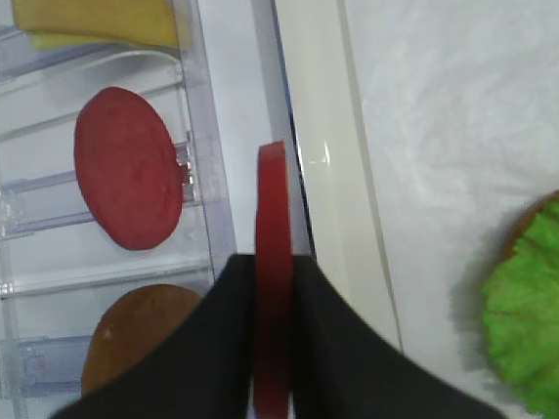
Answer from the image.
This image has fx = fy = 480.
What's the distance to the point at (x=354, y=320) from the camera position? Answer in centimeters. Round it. 9
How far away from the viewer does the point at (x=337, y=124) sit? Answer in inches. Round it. 10
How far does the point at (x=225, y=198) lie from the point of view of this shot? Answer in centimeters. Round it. 28
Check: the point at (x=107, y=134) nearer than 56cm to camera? yes
